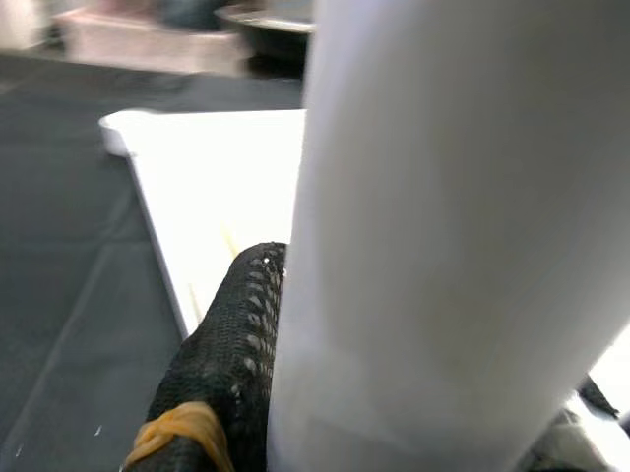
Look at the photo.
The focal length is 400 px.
How far back from the lens is the spot at pixel (60,345)? 0.241m.
Calculate the distance from the spot at pixel (492,336) to the spot at pixel (60,345). 0.267m.
What's the straight distance from the spot at pixel (314,361) over to the spot at pixel (252,314)? 0.013m.
Does the gap between the lens and the spot at pixel (314,361) exceed 0.031m? Yes.
What's nearer the camera in this picture, the spot at pixel (238,316) or the spot at pixel (94,199)? The spot at pixel (238,316).
